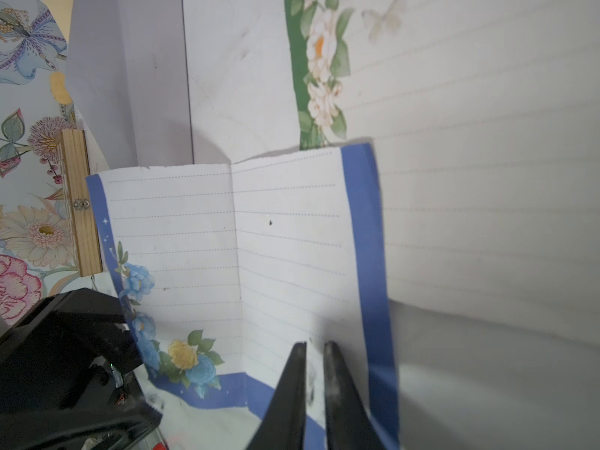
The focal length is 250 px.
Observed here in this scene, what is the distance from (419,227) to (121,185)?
0.424 feet

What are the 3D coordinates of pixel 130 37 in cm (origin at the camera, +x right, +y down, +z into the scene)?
(-13.0, -13.5, 19.7)

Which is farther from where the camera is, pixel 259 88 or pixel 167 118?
pixel 167 118

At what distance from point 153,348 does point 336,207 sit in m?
0.124

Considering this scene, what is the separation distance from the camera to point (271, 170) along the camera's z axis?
0.336 ft

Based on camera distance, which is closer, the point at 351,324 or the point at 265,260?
the point at 351,324

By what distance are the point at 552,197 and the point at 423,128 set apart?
0.093 feet

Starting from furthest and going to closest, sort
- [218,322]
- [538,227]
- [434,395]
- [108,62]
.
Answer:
[108,62] → [218,322] → [434,395] → [538,227]

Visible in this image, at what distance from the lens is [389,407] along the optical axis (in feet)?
0.261

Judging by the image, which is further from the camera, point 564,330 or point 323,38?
point 323,38

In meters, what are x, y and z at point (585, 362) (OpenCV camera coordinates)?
(0.055, 0.025, 0.046)

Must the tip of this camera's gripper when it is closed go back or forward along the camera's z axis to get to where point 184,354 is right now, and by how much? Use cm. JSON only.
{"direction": "forward", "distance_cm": 4.0}

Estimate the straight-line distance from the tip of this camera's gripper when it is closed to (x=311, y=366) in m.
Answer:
0.010

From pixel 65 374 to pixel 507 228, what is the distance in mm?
223

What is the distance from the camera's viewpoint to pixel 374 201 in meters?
0.071

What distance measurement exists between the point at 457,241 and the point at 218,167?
0.343 feet

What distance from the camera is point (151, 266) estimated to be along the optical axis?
0.129 metres

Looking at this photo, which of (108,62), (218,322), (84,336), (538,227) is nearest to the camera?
(538,227)

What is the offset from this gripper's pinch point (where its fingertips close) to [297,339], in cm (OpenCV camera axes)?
(-0.8, -0.3, 1.1)

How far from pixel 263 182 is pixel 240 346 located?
0.083 meters

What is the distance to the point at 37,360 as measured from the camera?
0.481ft

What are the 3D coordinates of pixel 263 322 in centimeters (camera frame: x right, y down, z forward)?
(-1.7, 4.3, 12.2)

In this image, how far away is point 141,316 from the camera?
0.135 meters

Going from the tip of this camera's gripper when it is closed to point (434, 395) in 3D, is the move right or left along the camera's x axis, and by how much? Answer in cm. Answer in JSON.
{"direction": "right", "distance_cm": 3.1}

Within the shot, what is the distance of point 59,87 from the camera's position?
53.6cm

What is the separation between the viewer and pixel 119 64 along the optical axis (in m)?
0.221

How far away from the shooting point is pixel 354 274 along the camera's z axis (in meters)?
0.081
